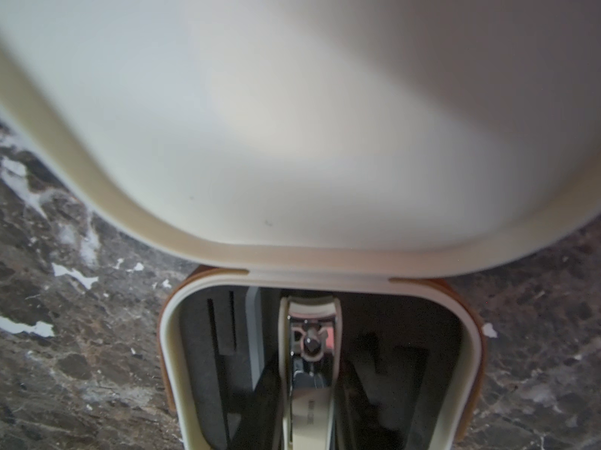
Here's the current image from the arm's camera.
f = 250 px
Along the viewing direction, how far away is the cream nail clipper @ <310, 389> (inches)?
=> Roughly 3.0 inches.
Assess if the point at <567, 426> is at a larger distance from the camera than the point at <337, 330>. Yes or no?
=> Yes.
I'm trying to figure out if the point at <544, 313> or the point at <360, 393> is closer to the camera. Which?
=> The point at <360, 393>.
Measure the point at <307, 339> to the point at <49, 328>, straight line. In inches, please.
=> Roughly 4.9 inches.
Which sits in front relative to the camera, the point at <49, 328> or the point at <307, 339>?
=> The point at <307, 339>.
